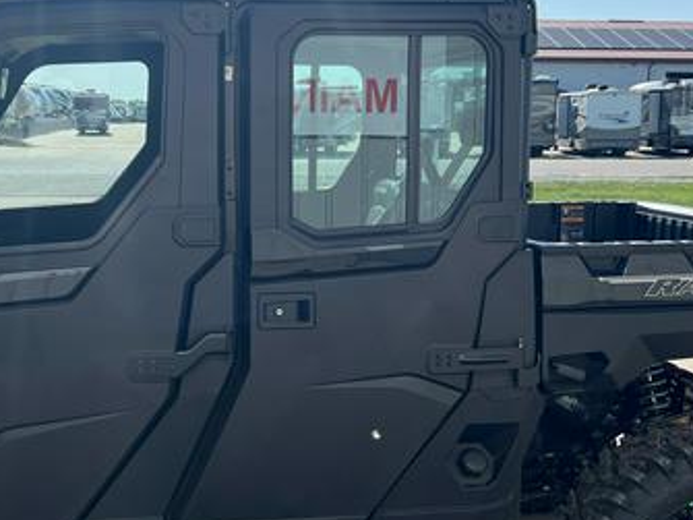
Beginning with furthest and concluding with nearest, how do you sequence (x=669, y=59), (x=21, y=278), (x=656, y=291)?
(x=669, y=59) → (x=656, y=291) → (x=21, y=278)

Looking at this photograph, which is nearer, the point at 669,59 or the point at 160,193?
the point at 160,193

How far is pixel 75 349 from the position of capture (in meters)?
2.91

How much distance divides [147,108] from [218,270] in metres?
0.60

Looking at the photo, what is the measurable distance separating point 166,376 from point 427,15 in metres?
1.36

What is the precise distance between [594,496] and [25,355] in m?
1.96

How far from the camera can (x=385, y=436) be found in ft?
10.5

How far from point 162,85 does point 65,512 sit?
4.50 feet

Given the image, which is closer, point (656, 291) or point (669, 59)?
point (656, 291)

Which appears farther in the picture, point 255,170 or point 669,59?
point 669,59

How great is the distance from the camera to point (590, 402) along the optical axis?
392 cm

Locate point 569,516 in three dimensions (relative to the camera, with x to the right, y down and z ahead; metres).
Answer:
(0.77, 0.90, 3.53)

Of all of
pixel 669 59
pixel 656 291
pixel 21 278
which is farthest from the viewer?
pixel 669 59

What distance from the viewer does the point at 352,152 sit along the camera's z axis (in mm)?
3088

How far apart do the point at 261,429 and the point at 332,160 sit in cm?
87

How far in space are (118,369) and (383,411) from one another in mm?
854

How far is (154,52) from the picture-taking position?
320cm

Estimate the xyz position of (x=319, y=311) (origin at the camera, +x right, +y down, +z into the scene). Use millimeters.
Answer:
(-86, 161, 3066)

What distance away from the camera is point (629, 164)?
104ft

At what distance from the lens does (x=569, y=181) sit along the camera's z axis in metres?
23.9

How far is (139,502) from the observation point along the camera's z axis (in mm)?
3057

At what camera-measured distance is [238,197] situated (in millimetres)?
2995

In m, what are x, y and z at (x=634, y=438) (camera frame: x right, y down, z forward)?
(1.02, 0.64, 3.65)
